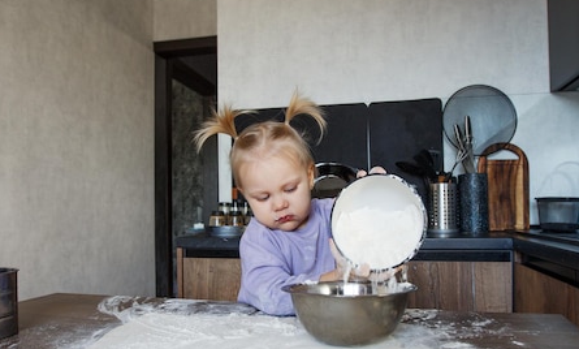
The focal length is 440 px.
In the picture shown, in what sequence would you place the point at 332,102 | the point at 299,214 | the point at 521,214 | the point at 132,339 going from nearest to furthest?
the point at 132,339, the point at 299,214, the point at 521,214, the point at 332,102

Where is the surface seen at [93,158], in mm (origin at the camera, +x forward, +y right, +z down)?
(2724, -1153, -92)

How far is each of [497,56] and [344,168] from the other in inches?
32.5

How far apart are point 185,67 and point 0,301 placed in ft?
10.7

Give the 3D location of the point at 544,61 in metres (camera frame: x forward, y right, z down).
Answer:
(1.84, 1.09, -0.48)

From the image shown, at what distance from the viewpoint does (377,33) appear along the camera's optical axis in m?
2.05

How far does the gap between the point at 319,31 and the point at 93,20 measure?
4.85 ft

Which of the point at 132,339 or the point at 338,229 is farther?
the point at 338,229

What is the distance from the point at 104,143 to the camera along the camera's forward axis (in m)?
2.84

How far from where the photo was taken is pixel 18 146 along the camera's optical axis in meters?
2.19

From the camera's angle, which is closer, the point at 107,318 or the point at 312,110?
the point at 107,318

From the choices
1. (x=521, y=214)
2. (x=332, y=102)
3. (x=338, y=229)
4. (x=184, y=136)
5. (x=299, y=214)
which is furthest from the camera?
(x=184, y=136)

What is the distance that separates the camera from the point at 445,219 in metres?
1.65

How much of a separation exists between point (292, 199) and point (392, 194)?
26 cm

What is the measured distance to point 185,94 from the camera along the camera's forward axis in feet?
16.7

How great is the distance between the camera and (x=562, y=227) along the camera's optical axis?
1.52 metres

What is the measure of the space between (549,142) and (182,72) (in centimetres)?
287

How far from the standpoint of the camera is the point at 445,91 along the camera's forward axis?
6.40 feet

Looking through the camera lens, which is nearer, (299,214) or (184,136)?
(299,214)

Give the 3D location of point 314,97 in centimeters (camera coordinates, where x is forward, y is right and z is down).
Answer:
(210, 12, -36)

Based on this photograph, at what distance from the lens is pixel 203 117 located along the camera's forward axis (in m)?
5.21

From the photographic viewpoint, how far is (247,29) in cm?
223

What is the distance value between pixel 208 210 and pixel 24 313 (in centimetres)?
339
